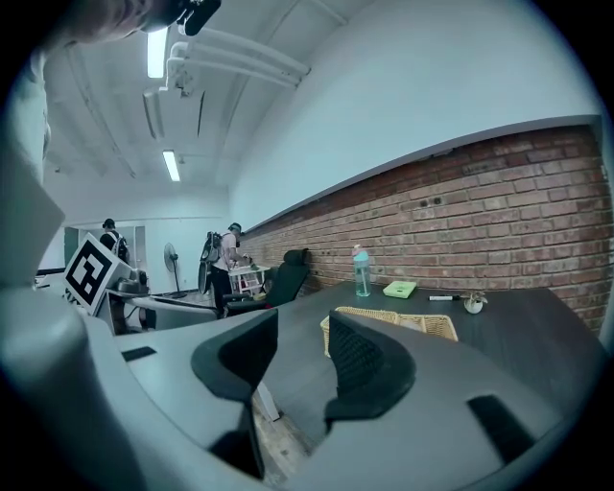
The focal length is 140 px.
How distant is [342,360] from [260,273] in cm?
216.8

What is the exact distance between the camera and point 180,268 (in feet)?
10.522

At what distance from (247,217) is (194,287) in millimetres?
2822

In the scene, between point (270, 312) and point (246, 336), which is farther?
point (270, 312)

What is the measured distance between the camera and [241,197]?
9.413 feet

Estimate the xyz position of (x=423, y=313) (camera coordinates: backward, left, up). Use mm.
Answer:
(-428, -446, -272)

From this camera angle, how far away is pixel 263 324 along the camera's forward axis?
8.2 centimetres

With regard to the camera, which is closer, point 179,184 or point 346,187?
point 346,187

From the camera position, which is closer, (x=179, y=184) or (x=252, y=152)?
(x=252, y=152)

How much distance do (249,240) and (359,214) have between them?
2.618 m

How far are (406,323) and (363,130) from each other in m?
0.958

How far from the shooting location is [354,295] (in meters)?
0.742

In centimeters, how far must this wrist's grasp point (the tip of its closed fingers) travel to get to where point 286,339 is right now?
43.4

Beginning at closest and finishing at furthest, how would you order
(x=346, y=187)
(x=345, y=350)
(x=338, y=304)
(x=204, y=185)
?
1. (x=345, y=350)
2. (x=338, y=304)
3. (x=346, y=187)
4. (x=204, y=185)

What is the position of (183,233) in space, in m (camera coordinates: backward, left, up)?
(-3.327, 3.418, 0.231)

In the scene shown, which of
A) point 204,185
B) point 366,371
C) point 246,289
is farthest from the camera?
point 204,185

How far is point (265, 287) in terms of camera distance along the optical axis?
80.80 inches

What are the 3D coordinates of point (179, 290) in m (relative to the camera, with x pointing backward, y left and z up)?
(-3.124, 3.478, -1.333)

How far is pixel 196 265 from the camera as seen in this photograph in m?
3.461

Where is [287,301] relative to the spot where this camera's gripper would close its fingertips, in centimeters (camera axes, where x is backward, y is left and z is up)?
(-100.5, 14.5, -43.0)

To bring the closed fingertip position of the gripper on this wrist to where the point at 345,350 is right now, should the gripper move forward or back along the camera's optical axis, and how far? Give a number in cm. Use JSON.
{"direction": "back", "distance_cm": 2.9}

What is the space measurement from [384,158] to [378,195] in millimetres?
236

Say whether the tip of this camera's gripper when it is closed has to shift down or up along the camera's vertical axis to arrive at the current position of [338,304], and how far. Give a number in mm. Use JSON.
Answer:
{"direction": "down", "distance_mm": 253}

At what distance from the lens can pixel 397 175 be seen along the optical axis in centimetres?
70.9

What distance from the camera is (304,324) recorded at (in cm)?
51.9

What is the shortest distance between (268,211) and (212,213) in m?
3.095

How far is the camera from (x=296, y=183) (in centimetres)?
125.8
